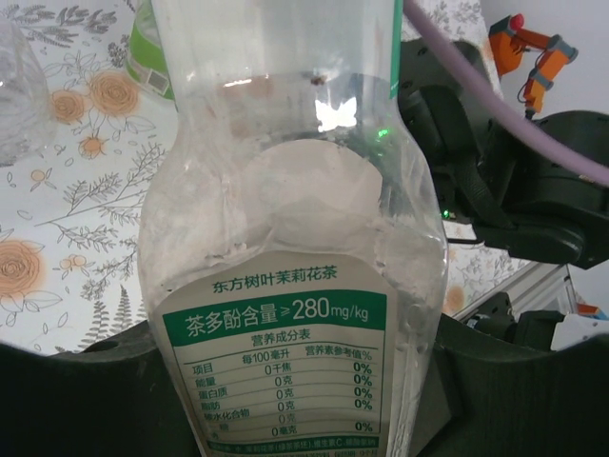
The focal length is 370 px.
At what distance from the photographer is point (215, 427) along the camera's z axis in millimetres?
75

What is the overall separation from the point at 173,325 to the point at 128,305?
0.981 ft

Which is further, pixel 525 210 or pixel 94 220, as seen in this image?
pixel 94 220

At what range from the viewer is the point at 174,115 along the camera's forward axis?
365 millimetres

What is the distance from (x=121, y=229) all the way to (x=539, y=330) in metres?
0.481

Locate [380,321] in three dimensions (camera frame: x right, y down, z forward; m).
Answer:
(0.015, 0.017, 0.071)

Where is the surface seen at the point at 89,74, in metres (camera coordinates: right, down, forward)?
(-0.189, -0.138, 0.330)

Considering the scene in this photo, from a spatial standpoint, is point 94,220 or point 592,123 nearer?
point 592,123

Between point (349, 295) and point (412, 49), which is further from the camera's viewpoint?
point (412, 49)

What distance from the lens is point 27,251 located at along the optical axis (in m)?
0.300

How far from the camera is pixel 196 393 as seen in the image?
0.239 feet

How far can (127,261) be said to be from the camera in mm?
337

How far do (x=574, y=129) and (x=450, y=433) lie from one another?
213mm

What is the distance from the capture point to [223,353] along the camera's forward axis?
70 mm

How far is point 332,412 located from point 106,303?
30.9 cm

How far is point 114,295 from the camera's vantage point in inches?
12.96

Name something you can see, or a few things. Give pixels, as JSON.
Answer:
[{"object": "labelled clear bottle", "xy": [296, 287]}]

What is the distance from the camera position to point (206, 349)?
0.070 meters
